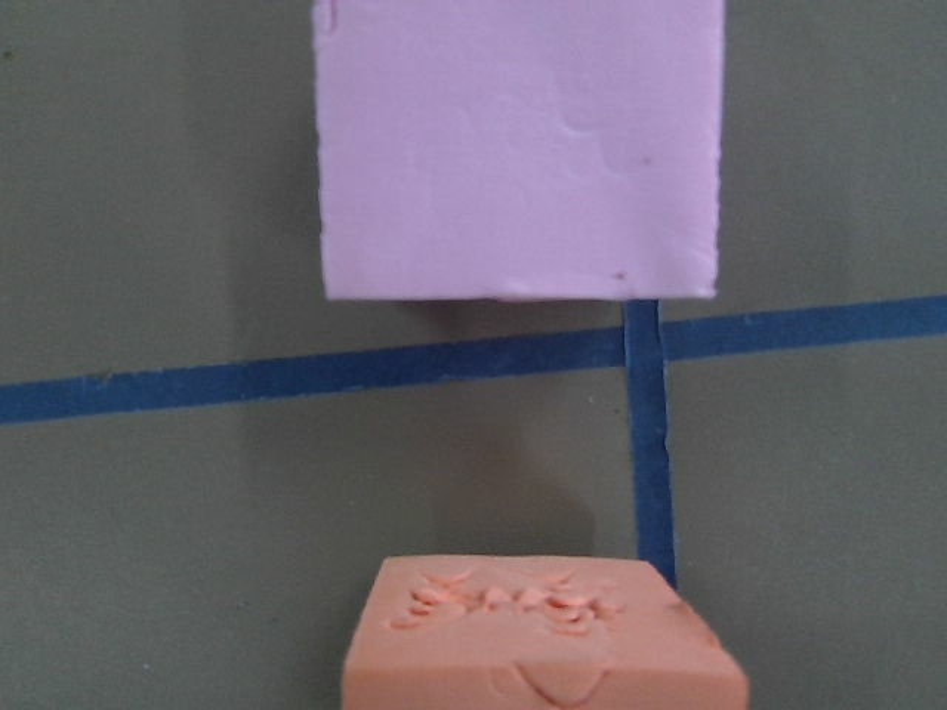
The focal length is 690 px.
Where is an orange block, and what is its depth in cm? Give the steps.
Position in the image: (540, 651)
Opposite edges: (355, 632), (712, 632)
Size in the image = 712 - 355 = 357 px
Actual size: about 6.2 cm
Depth = focal length * actual size / size in the image = 690 * 6.2 / 357 = 12.0 cm
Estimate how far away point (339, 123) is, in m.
0.104
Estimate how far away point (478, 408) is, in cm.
17.0
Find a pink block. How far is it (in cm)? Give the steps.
Position in the image: (518, 148)
Opposite edges: (320, 150), (718, 150)
Size in the image = 718 - 320 = 398 px
Actual size: about 6.1 cm
Depth = focal length * actual size / size in the image = 690 * 6.1 / 398 = 10.6 cm
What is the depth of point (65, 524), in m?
0.172
